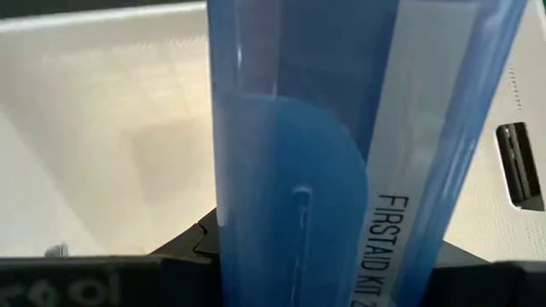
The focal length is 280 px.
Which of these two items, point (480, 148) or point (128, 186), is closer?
point (480, 148)

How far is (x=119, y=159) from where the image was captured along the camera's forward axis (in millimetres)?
284

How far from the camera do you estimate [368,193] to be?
5.1cm

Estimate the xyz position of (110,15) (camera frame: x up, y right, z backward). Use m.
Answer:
(0.068, -0.080, -0.133)

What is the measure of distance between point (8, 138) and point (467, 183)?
36.9 cm

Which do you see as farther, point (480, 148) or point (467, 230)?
point (467, 230)

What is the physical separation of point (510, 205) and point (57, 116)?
1.220 ft

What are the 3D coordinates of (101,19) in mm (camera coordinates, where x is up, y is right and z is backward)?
(66, -84, -132)

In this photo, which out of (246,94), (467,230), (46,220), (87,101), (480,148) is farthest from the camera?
(467,230)

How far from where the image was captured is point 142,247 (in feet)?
1.033

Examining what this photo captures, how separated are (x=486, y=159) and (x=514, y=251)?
0.290 feet

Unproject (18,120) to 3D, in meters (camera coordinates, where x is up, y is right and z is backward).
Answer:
(0.018, -0.134, -0.143)

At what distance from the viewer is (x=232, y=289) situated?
0.206ft

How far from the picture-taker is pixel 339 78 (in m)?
0.044

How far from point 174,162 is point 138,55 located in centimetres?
19.1

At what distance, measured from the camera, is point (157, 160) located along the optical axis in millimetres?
334

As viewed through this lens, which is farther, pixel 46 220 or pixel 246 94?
pixel 46 220

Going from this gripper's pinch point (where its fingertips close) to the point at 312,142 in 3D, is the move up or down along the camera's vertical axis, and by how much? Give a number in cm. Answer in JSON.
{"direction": "up", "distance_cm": 2.1}

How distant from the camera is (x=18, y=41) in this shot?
0.416 feet

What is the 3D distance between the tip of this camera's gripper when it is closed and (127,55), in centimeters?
13.8

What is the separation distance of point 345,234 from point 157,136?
0.325 metres

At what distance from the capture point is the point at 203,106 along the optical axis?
295 millimetres

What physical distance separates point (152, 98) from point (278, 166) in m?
0.225

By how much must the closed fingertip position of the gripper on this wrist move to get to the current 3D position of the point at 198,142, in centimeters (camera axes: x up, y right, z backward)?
(3.5, -10.7, -23.9)

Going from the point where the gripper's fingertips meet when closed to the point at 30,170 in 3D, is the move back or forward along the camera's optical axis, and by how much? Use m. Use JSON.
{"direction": "forward", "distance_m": 0.035}

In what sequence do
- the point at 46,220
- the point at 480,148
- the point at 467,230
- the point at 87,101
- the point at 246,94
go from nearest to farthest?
the point at 246,94 < the point at 46,220 < the point at 87,101 < the point at 480,148 < the point at 467,230

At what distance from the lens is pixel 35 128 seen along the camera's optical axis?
154 millimetres
